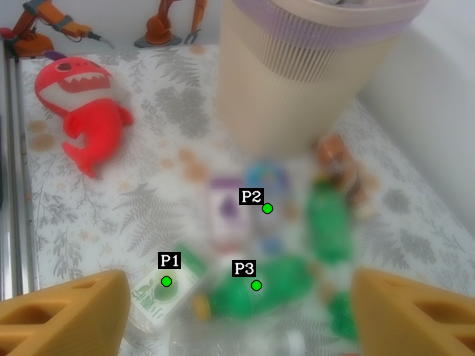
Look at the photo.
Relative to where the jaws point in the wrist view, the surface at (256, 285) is 213 millimetres down.
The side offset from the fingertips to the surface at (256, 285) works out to 22 millimetres to the right.
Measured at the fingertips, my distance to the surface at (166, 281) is 307 millimetres.
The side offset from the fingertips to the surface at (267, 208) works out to 45 millimetres to the right.
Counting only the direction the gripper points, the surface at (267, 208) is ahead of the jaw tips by 321 millimetres.
